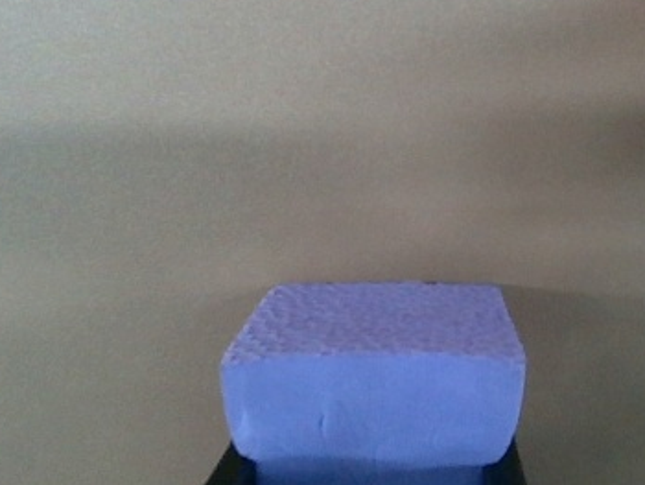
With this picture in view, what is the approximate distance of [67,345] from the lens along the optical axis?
0.20 meters

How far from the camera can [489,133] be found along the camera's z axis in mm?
169

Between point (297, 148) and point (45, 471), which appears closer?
point (297, 148)

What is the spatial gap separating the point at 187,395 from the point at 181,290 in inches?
1.20

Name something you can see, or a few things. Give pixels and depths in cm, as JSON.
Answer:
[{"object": "small matte purple cube", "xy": [373, 382], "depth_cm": 13.5}]

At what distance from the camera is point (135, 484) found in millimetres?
211

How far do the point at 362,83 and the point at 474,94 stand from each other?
1.06 inches

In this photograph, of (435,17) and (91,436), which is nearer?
(435,17)

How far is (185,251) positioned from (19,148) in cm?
4.7

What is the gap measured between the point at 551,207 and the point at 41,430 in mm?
150

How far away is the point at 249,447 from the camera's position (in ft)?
0.46

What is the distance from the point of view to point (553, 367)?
187mm

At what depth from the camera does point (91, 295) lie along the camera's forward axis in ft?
0.64

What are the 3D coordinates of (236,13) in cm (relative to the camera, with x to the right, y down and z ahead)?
(-2.0, -5.3, 16.8)

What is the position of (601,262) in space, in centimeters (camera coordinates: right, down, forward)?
(7.2, 0.5, 17.7)

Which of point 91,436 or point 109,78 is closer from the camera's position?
point 109,78

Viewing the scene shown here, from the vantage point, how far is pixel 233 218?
183 mm

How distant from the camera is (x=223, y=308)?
0.627 ft
